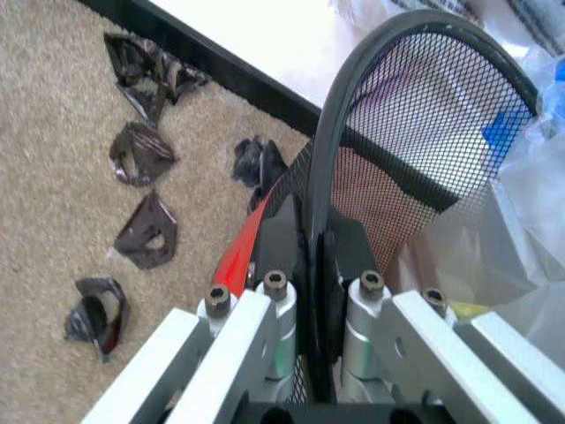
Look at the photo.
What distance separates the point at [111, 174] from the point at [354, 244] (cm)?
About 32.7 centimeters
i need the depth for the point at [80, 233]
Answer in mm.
About 311 millimeters
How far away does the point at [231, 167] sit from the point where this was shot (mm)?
About 406 millimeters
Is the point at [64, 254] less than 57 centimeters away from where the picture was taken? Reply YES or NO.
YES
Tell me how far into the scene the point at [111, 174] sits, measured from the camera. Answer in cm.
About 33.7 centimeters
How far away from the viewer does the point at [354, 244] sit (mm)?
About 106 millimeters
